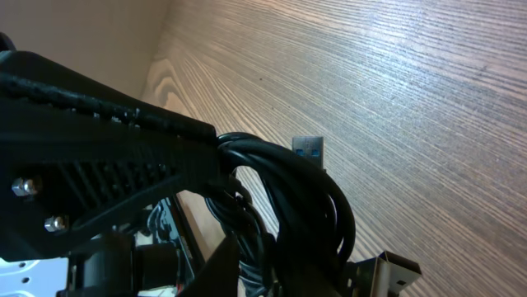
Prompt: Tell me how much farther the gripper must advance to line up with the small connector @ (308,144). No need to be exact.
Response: 0.02 meters.

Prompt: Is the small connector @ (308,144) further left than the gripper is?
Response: No.

